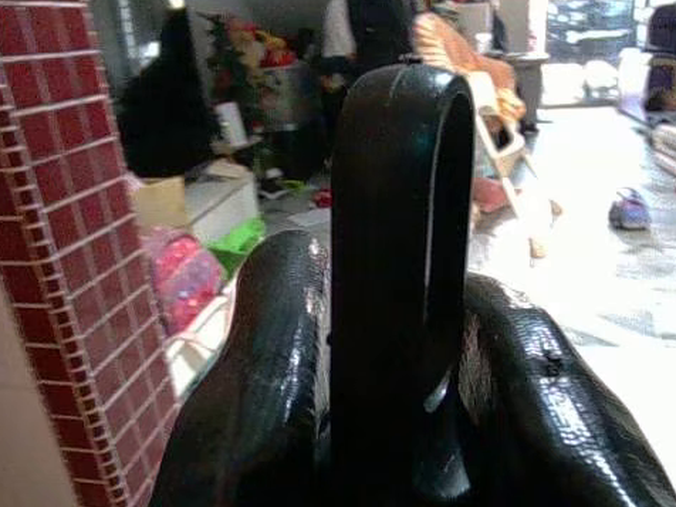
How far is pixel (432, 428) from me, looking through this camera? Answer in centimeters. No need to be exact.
7

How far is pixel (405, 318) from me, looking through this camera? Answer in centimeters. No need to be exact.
7

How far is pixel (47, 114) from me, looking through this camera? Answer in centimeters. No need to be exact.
61

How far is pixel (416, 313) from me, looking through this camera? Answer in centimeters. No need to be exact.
7

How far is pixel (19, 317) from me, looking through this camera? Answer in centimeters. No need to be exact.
64

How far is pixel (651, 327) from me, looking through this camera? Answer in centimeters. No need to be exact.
150

